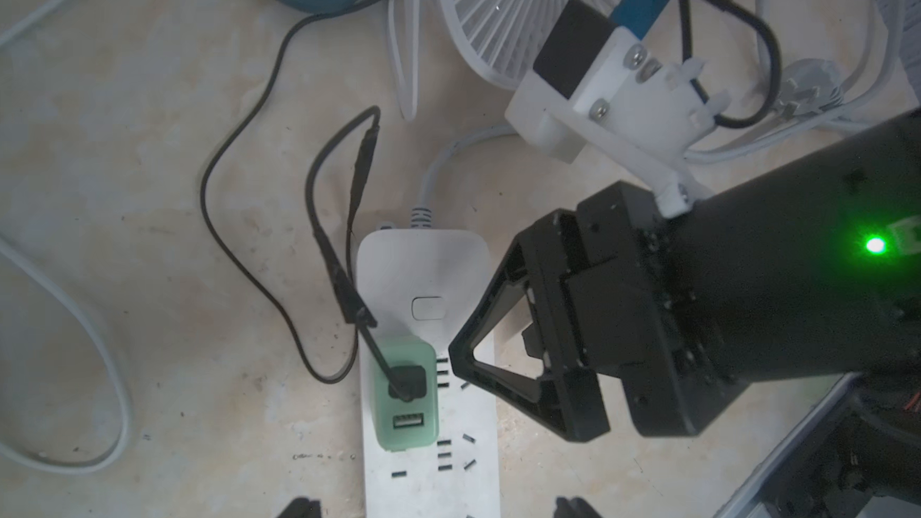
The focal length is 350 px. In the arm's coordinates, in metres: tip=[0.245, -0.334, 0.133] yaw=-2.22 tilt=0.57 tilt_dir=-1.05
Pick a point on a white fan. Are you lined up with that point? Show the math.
White fan: at (502, 8)
Where the gripper would land: (386, 424)
Offset right in the image ≈ 0.053 m
Offset up in the image ≈ 0.177 m
Image right, in the arm's axes = (cos(yaw), sin(yaw)) = (cos(-2.22), sin(-2.22)) = (-0.605, -0.797)
Image up, in the arm's axes = (-sin(yaw), cos(yaw)) = (0.797, -0.605)
Move = offset right * image right + offset up * image up = 0.053 * (-0.605, -0.797) + 0.177 * (0.797, -0.605) = (0.109, -0.149) m
Goal = tip + move = (0.245, -0.334) + (0.109, -0.149) = (0.354, -0.483) m
Distance to move = sqrt(0.109^2 + (-0.149)^2) = 0.185 m
Lined up (within 0.02 m)? 0.185 >= 0.02, so no
